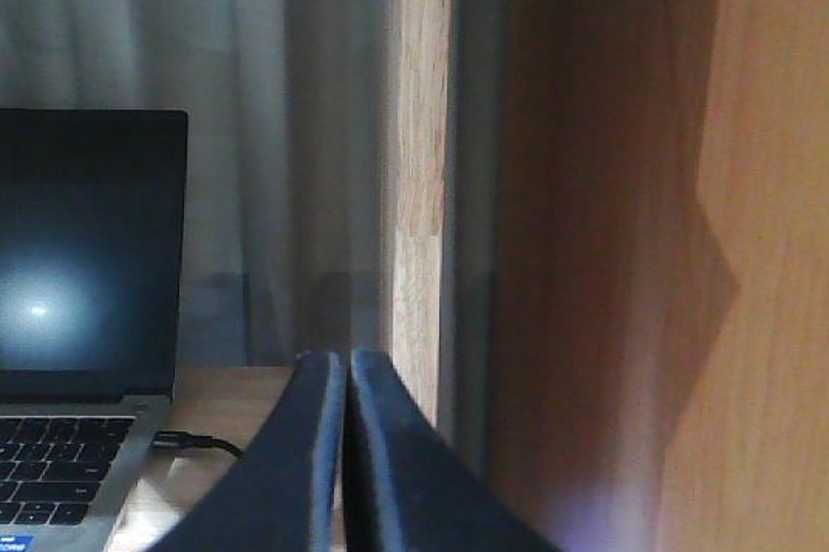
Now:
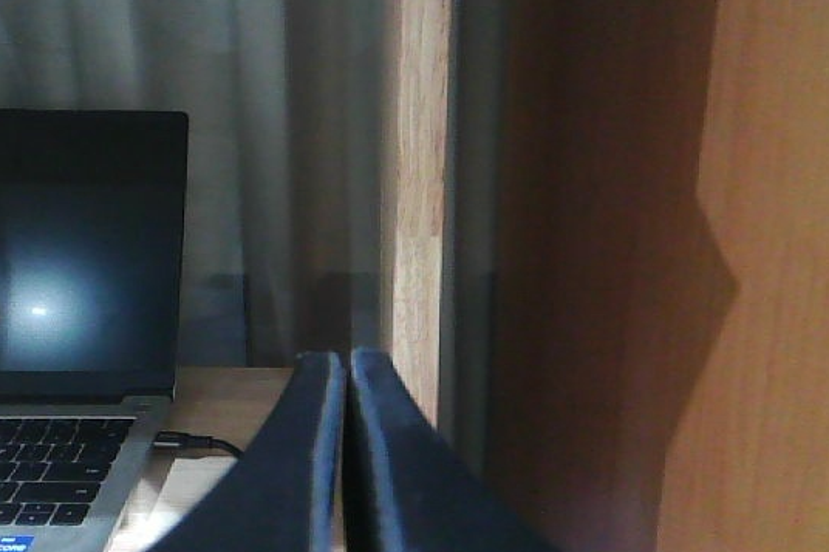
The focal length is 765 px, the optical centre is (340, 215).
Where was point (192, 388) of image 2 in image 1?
[191, 388]
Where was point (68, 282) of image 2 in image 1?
[67, 281]
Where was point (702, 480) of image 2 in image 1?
[703, 479]
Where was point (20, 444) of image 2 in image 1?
[20, 443]
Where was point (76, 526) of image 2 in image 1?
[75, 525]
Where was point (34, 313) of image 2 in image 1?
[33, 312]
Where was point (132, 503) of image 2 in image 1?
[131, 502]
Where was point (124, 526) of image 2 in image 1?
[124, 525]
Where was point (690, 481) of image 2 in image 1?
[690, 481]
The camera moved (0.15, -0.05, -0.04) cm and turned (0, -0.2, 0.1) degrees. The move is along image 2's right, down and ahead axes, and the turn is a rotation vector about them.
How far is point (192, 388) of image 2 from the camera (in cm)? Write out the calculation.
In image 1: (191, 388)
Lens distortion: small
Corrected for the turn = (191, 388) rotated by (0, 0.2, -0.1) degrees = (194, 388)
Parallax in x = 194 - 192 = 2 px, too small to triangulate
Depth by eye ≈ 58.5 cm
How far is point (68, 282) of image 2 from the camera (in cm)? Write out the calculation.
In image 1: (67, 281)
Lens distortion: small
Corrected for the turn = (67, 281) rotated by (0, 0.2, -0.1) degrees = (70, 281)
Parallax in x = 70 - 68 = 2 px, too small to triangulate
Depth by eye ≈ 55.6 cm
